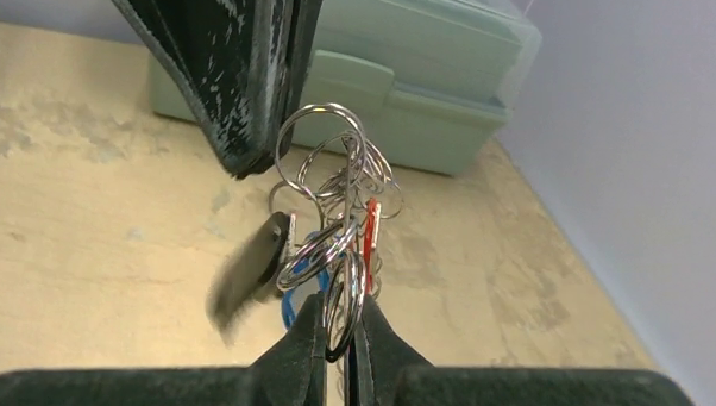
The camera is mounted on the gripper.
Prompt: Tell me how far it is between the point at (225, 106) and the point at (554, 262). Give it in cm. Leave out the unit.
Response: 59.2

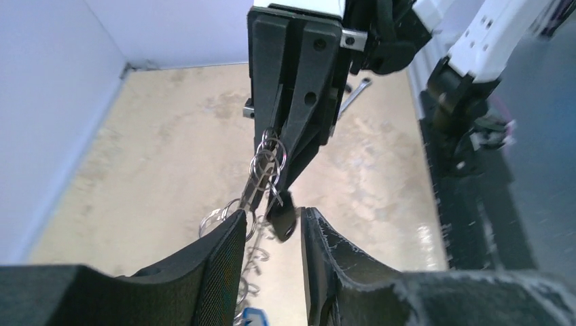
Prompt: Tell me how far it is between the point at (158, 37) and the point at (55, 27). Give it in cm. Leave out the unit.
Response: 21.2

